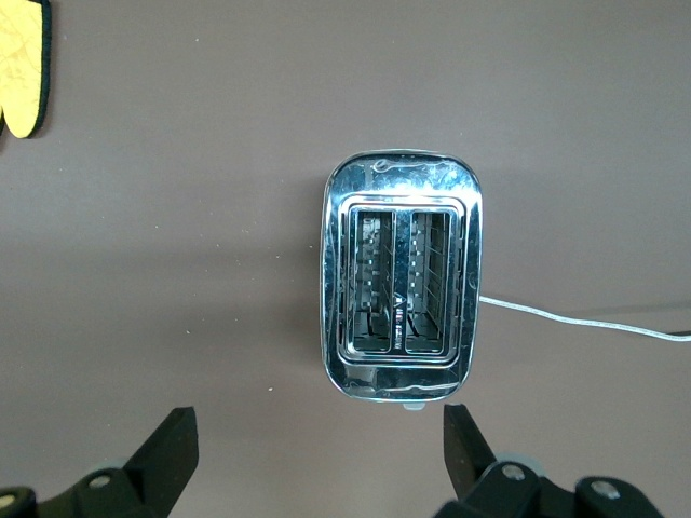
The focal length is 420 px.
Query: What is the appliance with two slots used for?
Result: Toasting bread
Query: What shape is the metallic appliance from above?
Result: It is a rectangle with rounded corners.
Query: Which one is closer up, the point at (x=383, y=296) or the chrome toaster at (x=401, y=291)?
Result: chrome toaster at (x=401, y=291)
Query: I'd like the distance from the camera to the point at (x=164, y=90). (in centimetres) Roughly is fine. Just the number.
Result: 56
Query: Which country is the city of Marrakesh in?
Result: Morocco
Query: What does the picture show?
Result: A shiny two-slot toaster sits on a plain grey-brown surface, with black gripper fingers at the bottom and part of a yellow item with dark edging in the top left corner.
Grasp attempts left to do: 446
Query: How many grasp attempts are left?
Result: 446 grasp attempts
